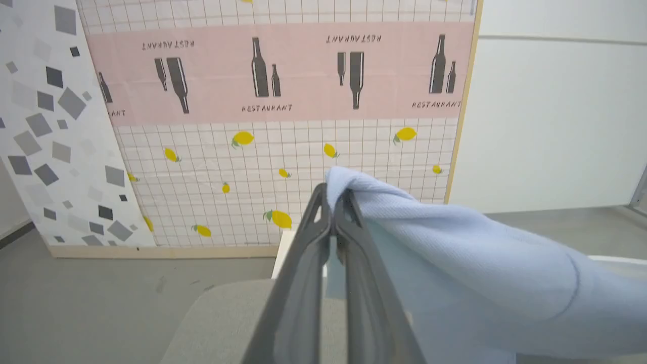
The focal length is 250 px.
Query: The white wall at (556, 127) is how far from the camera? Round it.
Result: About 109 centimeters.
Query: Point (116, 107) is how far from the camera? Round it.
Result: About 84 centimeters.
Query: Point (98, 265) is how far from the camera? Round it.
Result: About 109 centimeters.
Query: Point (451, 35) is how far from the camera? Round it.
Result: About 78 centimeters.
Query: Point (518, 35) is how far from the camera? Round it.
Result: About 90 centimeters.
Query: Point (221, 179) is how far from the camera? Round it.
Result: About 96 centimeters.
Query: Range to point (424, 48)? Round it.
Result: About 79 centimeters.
